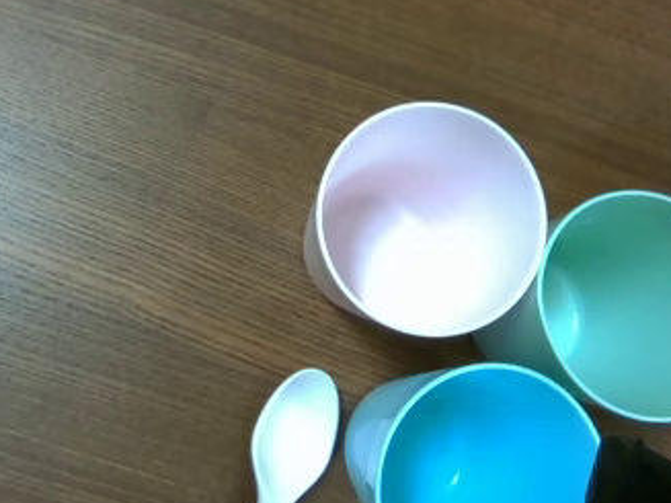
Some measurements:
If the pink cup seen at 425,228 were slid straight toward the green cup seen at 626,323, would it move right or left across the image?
right
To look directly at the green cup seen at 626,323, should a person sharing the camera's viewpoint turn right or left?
right
